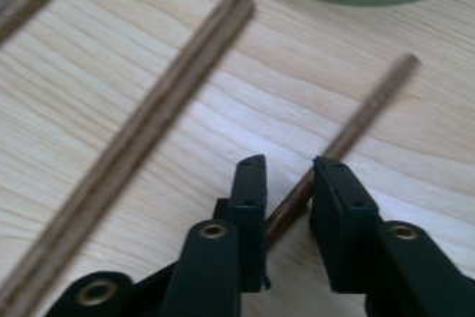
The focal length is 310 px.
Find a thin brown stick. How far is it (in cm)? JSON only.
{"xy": [22, 291], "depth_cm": 9.9}
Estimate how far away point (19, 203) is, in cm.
11.0
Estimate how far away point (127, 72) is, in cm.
13.0
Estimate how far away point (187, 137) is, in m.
0.121
